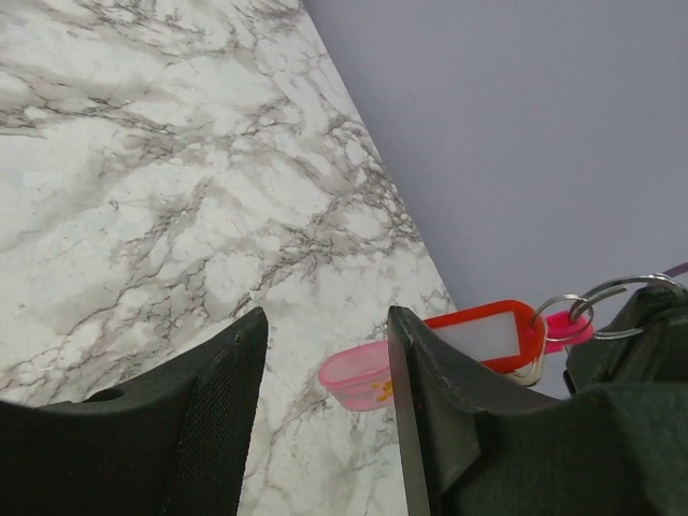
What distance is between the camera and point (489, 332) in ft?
0.435

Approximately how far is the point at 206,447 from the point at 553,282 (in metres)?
0.659

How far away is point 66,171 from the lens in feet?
0.970

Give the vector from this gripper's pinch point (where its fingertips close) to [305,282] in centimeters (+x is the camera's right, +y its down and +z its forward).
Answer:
(-3.7, 0.1, 29.4)

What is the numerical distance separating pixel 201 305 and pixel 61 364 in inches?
4.20

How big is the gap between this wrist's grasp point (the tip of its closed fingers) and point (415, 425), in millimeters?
61

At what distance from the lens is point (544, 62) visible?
0.578 meters

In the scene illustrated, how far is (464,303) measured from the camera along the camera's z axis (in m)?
0.723

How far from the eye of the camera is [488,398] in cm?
7.1

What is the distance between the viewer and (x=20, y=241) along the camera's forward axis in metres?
0.259

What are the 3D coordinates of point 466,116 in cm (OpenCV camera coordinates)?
(18.2, -22.7, 64.8)

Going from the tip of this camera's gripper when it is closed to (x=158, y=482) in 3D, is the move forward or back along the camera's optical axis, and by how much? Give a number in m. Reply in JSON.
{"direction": "back", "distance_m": 0.086}

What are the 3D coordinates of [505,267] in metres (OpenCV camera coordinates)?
(0.253, 0.006, 0.675)

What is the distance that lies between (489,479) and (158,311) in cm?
29.9

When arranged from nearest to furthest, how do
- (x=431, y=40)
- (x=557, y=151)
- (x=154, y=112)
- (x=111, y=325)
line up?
(x=111, y=325), (x=154, y=112), (x=557, y=151), (x=431, y=40)

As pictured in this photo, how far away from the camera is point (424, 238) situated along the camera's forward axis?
730 mm

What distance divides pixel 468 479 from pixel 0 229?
0.303m

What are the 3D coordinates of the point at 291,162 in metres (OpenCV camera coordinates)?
(-0.067, -0.120, 0.501)

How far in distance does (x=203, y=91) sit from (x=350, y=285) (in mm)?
262

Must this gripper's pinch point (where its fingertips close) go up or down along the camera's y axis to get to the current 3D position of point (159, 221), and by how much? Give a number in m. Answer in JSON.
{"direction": "up", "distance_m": 0.052}

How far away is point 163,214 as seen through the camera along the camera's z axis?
1.124 feet

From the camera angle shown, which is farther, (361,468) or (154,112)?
(361,468)

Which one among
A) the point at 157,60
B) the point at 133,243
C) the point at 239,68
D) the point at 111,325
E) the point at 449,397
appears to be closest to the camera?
the point at 449,397

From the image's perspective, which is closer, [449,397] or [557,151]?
[449,397]

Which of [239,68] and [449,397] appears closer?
[449,397]

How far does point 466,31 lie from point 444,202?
0.255 meters

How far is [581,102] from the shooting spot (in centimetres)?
56.8
